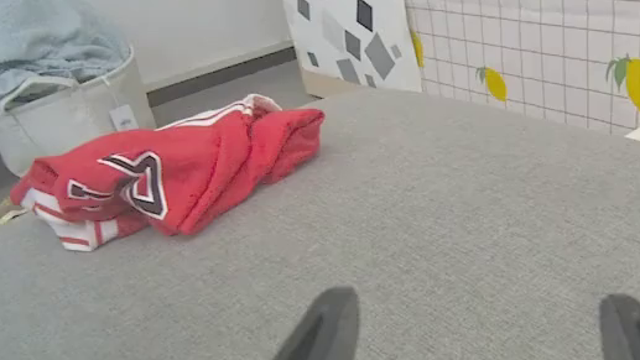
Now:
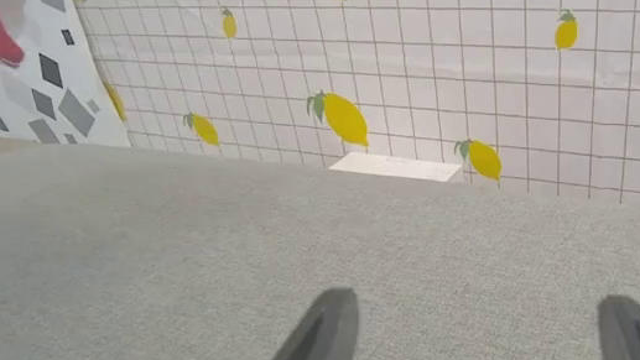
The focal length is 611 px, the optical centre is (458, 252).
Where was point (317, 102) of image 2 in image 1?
[620, 67]
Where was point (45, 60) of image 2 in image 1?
[361, 3]
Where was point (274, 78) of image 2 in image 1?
[578, 37]
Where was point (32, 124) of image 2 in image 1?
[339, 62]
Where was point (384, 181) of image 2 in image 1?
out of view
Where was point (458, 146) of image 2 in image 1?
out of view
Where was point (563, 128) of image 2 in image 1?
out of view
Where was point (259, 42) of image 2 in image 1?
out of view
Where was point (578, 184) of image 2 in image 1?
out of view
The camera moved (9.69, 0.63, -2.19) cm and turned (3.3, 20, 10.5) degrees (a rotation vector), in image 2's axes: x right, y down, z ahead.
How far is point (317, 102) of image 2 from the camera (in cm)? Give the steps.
Same point in image 1: (620, 67)
Lens distortion: small
Corrected for the turn = (620, 67) rotated by (-3.3, -20, -10.5) degrees = (371, 102)
Parallax in x = 371 - 317 = 54 px
Pixels from centre = 371 - 458 = -87 px
Depth = (focal length · move right - pixels from centre · move ahead) / parallax = (611 · 9.69 - (-87) · (-2.19)) / 54 = (5920.59 - 190.53) / 54 = 5730.06 / 54 = 106.1 cm
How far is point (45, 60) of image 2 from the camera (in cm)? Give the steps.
Same point in image 1: (361, 3)
Lens distortion: too large to triangulate
Depth ≈ 127.6 cm
